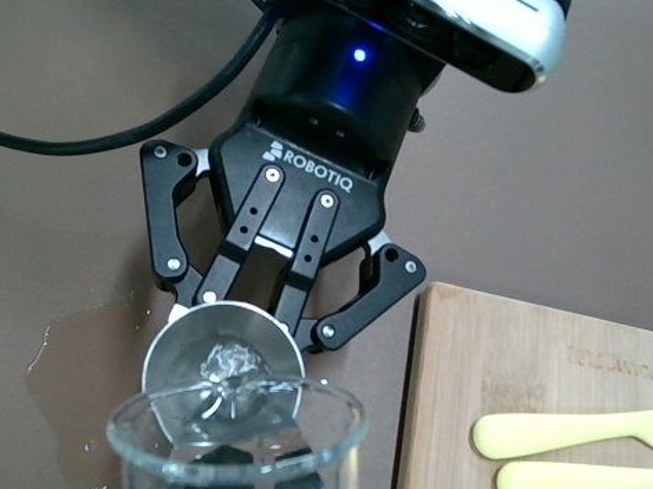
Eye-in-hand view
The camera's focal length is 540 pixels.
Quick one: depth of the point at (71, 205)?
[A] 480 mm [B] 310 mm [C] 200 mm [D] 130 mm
[B] 310 mm
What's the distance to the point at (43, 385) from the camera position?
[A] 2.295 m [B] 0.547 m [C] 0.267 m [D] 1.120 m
[C] 0.267 m
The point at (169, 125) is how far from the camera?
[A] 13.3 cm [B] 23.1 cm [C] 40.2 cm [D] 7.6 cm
[B] 23.1 cm
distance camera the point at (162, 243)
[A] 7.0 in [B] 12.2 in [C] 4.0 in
[A] 7.0 in
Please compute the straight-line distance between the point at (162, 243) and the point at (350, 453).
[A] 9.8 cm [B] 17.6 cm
[A] 9.8 cm
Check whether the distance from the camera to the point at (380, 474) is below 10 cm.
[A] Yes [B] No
[B] No
